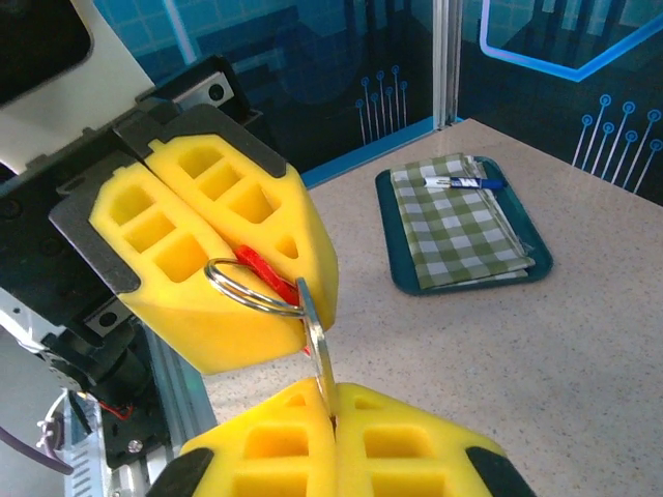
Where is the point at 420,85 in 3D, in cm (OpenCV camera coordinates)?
(19.0, -36.4, 88.0)

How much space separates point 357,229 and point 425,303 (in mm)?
191

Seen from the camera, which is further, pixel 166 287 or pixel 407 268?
pixel 407 268

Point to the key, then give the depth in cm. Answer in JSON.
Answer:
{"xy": [322, 362], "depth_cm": 8.1}

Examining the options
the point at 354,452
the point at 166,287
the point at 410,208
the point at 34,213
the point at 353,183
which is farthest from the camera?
the point at 353,183

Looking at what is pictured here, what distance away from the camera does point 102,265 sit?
9.2cm

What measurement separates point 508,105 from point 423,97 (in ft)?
0.626

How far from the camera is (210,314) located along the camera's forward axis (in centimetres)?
8.6

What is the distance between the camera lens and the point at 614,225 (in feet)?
1.961

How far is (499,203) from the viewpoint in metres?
0.659

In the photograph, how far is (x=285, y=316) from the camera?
0.277ft

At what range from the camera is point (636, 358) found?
45.0cm

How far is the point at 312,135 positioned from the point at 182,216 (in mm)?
754

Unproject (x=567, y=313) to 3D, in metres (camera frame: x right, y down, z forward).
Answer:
(0.294, 0.076, 0.506)

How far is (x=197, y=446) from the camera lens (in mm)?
65

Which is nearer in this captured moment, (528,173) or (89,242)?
(89,242)

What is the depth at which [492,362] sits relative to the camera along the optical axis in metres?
0.474

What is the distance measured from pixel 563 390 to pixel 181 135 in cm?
47.4
